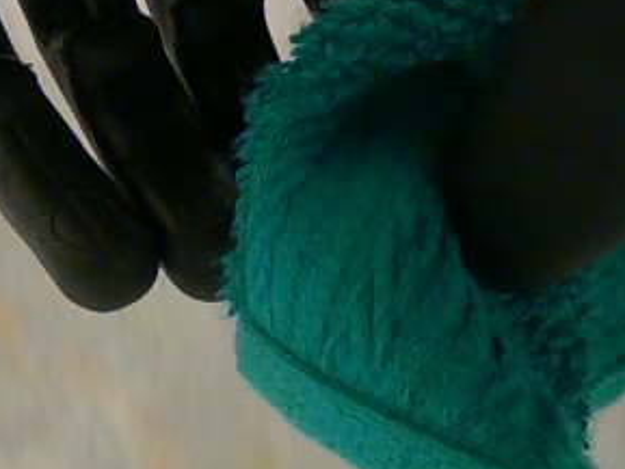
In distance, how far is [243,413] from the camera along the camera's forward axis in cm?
57.3

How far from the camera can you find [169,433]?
56.9 cm

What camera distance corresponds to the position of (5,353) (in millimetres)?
581

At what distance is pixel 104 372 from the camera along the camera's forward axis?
1.897 feet

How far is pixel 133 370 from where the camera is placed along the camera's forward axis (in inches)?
22.79

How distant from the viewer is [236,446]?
1.863 ft

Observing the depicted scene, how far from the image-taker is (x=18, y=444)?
56.6 centimetres
